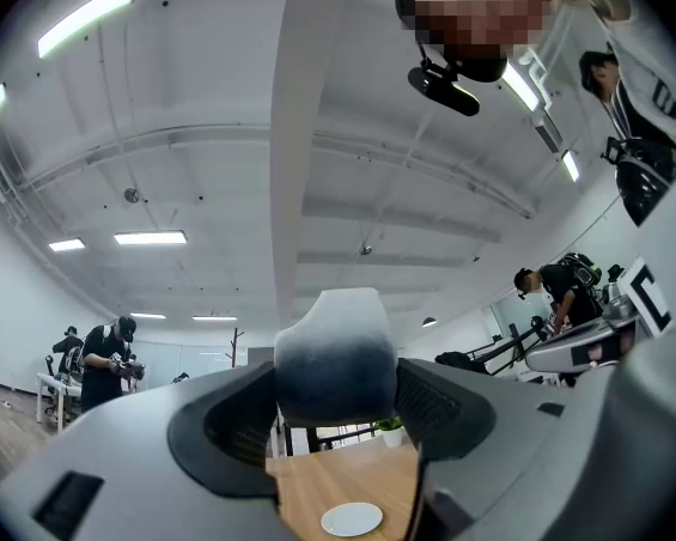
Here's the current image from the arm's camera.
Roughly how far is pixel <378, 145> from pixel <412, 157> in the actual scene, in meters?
0.542 m.
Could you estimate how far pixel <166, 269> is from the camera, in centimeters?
353.1 cm.
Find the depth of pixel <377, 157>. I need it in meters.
2.171 m.
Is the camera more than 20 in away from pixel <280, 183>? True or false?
True.
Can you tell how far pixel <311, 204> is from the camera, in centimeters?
298.4 cm.
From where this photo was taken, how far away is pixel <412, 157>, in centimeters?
221.7 cm.
